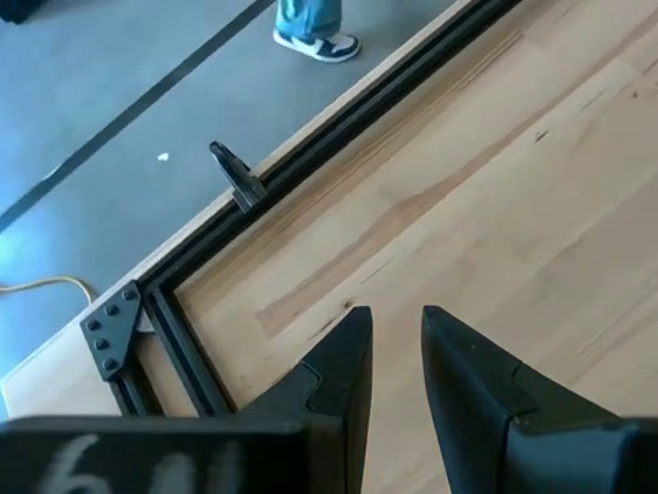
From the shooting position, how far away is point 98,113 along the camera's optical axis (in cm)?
186.5

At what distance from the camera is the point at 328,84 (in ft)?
4.960

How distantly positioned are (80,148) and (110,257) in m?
0.538

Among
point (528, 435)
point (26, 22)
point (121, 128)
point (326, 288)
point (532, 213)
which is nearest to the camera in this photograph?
point (528, 435)

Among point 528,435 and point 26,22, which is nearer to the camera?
point 528,435

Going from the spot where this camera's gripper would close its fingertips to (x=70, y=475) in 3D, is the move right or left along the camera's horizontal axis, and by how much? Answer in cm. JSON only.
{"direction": "left", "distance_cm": 4.0}

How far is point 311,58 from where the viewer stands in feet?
5.159

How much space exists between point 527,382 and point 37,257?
1.989 metres

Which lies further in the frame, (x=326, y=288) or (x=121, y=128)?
(x=121, y=128)

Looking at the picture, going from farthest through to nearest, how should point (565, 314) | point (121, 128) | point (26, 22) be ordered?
point (26, 22), point (121, 128), point (565, 314)

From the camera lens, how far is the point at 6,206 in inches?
73.62

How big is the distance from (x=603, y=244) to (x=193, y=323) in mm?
325

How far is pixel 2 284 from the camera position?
1736 mm

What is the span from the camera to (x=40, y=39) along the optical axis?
2.159 meters

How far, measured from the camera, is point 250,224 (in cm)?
39.2

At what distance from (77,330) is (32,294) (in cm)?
151.7

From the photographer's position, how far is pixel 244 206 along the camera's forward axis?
0.372 meters

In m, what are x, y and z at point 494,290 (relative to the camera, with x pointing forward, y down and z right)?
(0.310, 0.031, 0.119)

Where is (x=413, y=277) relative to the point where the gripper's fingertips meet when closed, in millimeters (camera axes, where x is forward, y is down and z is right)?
(225, 3, 46)

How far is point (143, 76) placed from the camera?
1.844 meters

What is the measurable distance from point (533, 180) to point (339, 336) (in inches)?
11.45

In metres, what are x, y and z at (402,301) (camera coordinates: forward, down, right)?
(0.330, 0.041, 0.055)

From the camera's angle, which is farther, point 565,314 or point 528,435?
point 565,314

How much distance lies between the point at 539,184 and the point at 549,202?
0.63 inches

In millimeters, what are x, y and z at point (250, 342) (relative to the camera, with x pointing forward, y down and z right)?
(361, 77, -62)

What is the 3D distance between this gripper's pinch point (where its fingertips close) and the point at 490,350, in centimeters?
3.2

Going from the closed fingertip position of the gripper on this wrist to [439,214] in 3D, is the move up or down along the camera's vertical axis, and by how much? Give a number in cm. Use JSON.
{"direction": "up", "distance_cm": 4.5}
